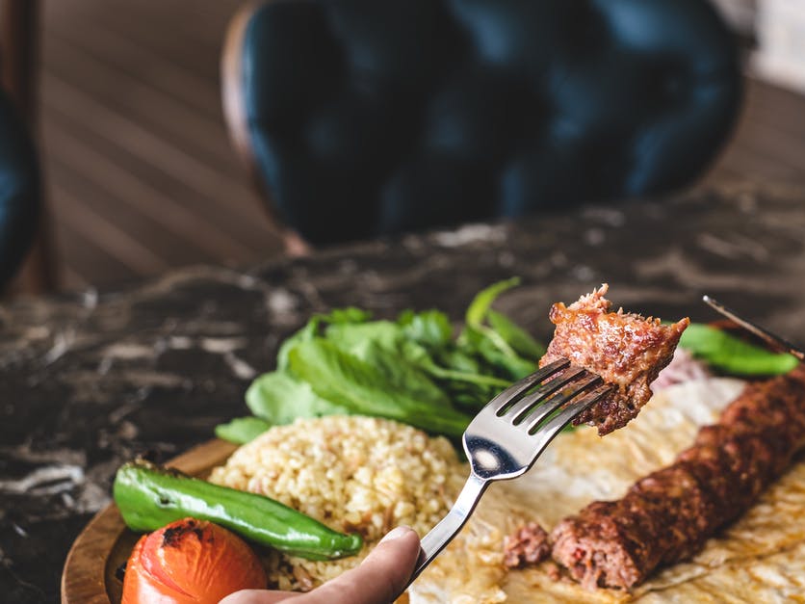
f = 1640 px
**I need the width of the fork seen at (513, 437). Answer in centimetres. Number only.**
2.7

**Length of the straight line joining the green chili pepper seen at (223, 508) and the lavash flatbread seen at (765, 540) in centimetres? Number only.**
21.6

